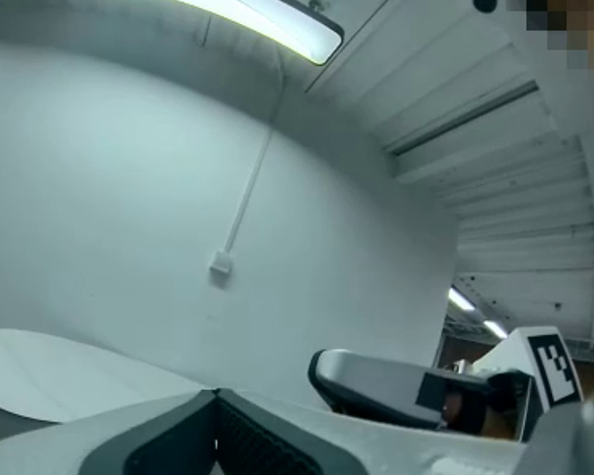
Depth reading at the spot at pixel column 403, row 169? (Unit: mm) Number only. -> 1864
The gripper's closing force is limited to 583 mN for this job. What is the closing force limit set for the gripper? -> 583 mN
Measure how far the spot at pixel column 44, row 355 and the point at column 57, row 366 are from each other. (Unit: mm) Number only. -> 78
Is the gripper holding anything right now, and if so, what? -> Nothing that can be seen
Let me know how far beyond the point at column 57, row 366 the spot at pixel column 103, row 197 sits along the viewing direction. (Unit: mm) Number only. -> 438
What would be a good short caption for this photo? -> Wrist camera view of a white wall and ceiling
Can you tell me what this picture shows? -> A tilted wide-angle view past dark gripper fingers shows a plain white wall with a small wall box and cable conduit, a ceiling with a bright light, and a grey and black device with a black-and-white square marker at the lower right.
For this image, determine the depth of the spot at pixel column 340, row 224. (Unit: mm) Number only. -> 1551
